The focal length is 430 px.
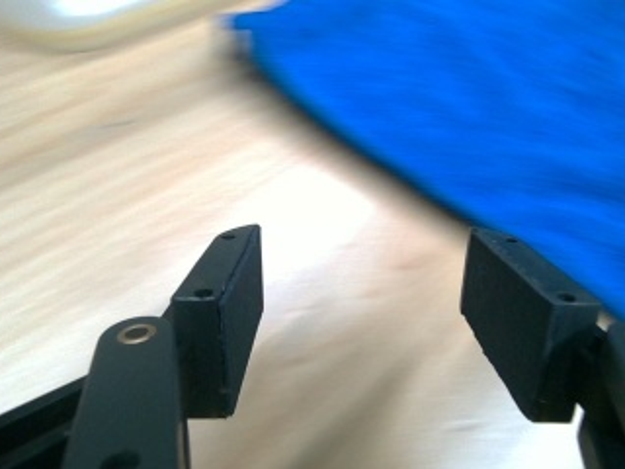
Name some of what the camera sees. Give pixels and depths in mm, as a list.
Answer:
- cloth (534, 108): 194 mm

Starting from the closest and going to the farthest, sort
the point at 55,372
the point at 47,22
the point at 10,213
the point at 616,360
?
the point at 616,360, the point at 55,372, the point at 10,213, the point at 47,22

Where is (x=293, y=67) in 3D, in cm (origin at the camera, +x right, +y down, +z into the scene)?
(-0.8, -7.2, 18.2)

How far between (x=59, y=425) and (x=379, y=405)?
0.085m

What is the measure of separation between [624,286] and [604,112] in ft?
0.323

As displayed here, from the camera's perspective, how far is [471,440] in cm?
12.0

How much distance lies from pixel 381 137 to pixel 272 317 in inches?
3.30

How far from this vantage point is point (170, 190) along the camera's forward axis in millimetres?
149

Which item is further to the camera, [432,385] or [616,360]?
[432,385]

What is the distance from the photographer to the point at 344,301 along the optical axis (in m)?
0.138

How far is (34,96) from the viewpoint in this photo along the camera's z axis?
0.524 ft

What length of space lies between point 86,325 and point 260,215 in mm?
63

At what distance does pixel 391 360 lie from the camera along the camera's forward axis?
5.12 inches

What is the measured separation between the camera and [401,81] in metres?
0.189

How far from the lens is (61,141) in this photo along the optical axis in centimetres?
15.1

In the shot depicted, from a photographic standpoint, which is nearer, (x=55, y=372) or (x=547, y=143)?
(x=55, y=372)

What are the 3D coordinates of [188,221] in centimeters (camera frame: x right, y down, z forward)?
(-4.2, -0.4, 14.4)

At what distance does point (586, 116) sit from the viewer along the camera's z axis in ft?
0.647
